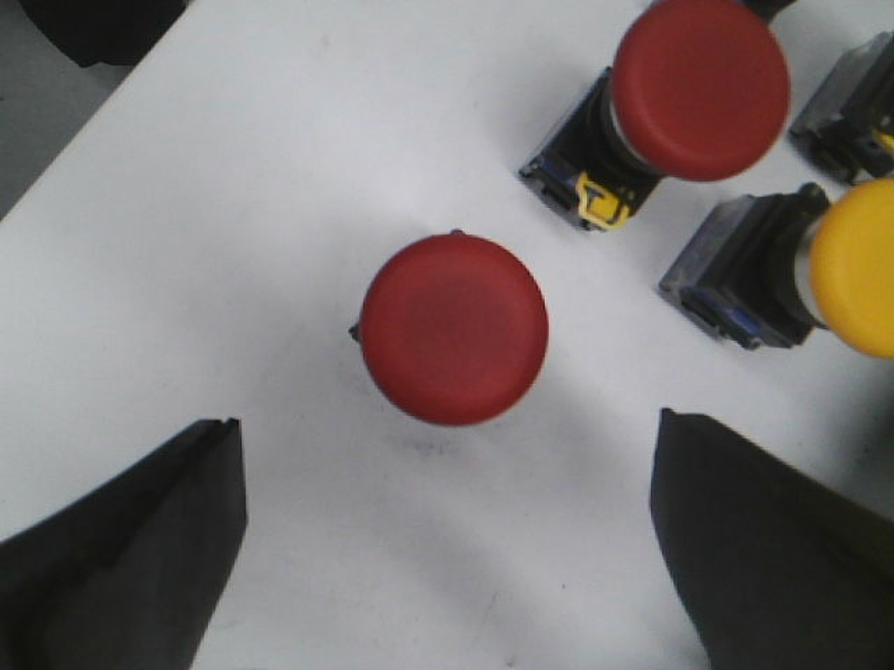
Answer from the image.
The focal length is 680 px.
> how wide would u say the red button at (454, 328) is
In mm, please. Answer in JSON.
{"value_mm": 38}
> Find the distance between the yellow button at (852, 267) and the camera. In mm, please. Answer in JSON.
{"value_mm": 144}
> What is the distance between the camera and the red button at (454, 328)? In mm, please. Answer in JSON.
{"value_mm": 135}
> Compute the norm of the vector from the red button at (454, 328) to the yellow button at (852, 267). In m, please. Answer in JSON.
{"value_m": 0.085}
